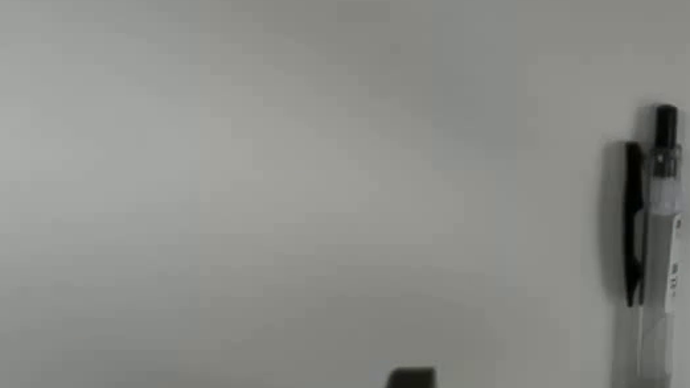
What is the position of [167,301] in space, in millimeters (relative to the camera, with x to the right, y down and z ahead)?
(-51, 32, 296)

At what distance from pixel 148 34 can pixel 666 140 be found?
137mm

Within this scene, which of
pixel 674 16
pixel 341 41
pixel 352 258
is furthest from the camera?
pixel 352 258

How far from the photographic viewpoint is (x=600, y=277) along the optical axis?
0.263 m

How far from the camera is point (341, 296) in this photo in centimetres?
28.3

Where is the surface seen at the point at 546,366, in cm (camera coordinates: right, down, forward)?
(5.9, 5.0, 27.6)

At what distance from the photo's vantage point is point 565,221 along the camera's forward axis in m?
0.260

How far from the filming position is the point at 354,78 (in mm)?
261

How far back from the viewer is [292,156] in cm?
27.2

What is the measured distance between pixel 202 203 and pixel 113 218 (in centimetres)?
2.7

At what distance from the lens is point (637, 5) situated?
0.238 meters

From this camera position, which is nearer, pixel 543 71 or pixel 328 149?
pixel 543 71

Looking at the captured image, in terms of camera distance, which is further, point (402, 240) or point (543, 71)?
point (402, 240)

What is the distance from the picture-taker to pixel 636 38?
0.789ft

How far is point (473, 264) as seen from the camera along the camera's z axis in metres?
0.271

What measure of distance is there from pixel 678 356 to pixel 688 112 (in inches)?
2.86

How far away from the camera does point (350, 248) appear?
0.909ft

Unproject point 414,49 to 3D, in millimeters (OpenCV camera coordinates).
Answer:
(18, -37, 255)

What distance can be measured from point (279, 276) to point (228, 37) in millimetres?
68

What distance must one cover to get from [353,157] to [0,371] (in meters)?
0.134

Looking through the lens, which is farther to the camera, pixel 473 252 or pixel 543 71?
pixel 473 252

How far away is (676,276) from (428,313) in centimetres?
7.2

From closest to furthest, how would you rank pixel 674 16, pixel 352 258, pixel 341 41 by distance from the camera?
pixel 674 16
pixel 341 41
pixel 352 258
